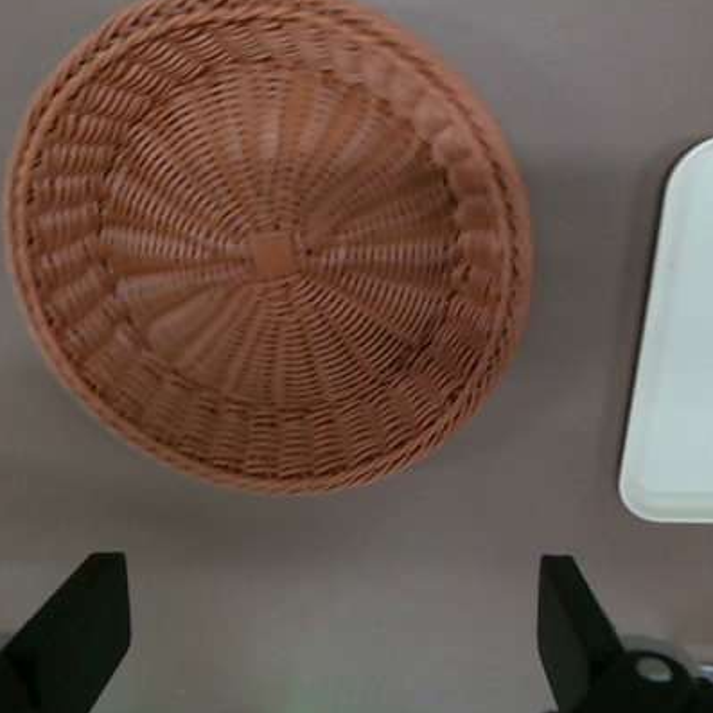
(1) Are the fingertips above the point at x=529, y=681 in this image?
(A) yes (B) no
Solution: A
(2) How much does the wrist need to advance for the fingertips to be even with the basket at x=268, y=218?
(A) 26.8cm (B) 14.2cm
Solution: A
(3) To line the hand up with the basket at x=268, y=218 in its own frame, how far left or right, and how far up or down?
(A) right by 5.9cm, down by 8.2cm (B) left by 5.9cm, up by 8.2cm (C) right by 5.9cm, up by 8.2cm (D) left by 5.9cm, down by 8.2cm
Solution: B
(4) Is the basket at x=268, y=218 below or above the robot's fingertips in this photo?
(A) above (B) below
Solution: A
